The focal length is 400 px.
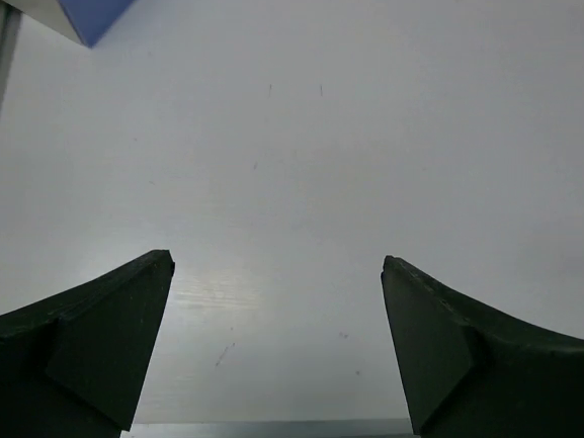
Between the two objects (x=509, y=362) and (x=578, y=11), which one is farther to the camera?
(x=578, y=11)

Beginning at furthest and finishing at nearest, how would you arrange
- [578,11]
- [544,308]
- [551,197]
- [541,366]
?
[578,11]
[551,197]
[544,308]
[541,366]

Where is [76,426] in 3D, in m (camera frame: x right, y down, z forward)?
(-0.047, 0.045, 0.086)

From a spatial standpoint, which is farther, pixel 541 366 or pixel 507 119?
pixel 507 119

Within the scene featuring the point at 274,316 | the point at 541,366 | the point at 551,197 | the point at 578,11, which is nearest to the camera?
the point at 541,366

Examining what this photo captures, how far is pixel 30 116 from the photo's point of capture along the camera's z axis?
44.7cm

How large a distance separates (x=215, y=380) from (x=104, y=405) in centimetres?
32.4

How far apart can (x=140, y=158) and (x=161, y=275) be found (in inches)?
13.68

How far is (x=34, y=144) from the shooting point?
43.9cm

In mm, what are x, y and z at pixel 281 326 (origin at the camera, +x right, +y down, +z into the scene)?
(-11, 114, 423)

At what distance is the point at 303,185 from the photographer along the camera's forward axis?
0.470 meters

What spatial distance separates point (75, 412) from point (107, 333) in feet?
0.064

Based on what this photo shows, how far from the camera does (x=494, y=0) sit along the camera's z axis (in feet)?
1.972

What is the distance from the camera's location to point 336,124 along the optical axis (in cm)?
50.0

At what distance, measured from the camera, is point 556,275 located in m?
0.485

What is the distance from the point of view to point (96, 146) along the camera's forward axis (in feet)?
1.472

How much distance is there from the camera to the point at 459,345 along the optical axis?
81 millimetres

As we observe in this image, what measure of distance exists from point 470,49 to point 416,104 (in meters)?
0.137

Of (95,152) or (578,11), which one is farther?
(578,11)

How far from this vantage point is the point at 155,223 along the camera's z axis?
1.425 feet

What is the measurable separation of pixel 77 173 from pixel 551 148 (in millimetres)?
602

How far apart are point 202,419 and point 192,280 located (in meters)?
0.137

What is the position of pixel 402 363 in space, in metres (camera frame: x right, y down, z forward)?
(0.034, 0.044, 0.122)
